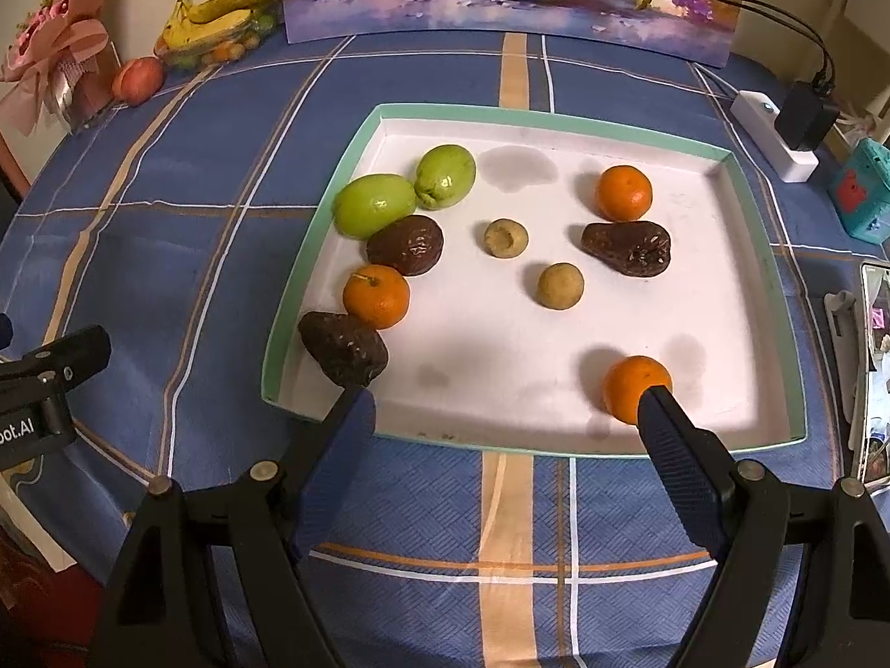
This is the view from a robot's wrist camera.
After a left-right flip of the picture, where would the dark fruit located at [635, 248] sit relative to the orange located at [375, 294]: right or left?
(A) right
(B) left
(B) left
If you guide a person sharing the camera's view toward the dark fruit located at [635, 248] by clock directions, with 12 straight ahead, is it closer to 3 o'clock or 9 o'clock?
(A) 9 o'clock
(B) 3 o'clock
(B) 3 o'clock
